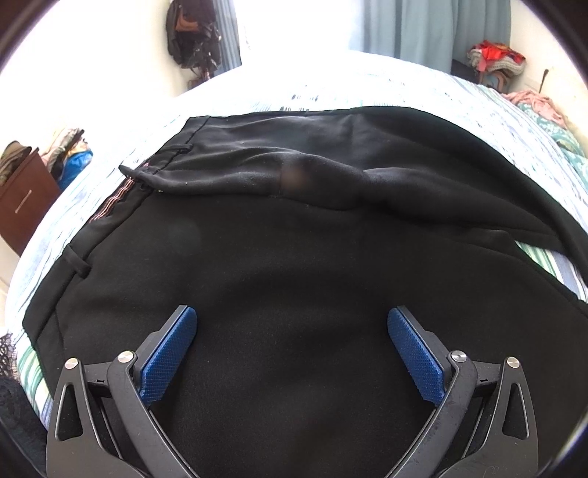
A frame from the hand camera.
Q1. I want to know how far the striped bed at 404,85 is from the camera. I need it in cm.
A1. Its depth is about 43.2 cm.

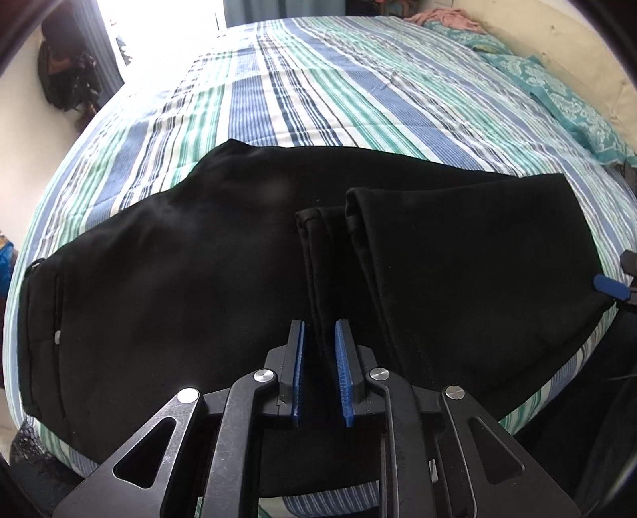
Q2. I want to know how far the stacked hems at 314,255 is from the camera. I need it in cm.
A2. Its depth is about 13.1 cm.

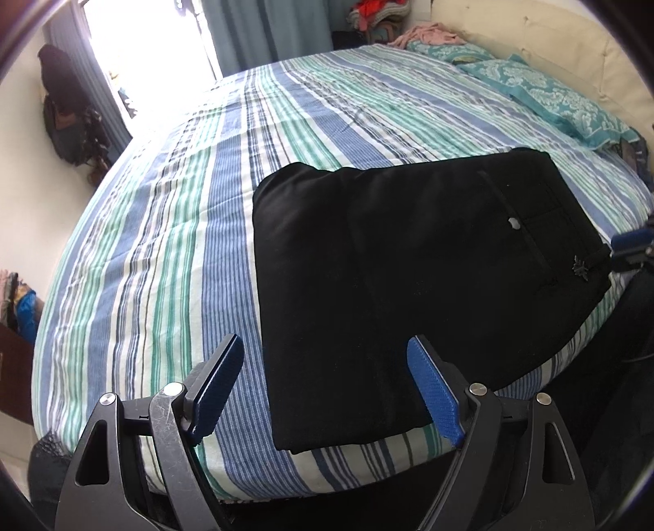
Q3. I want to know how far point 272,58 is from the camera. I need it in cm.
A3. Its depth is about 157.0 cm.

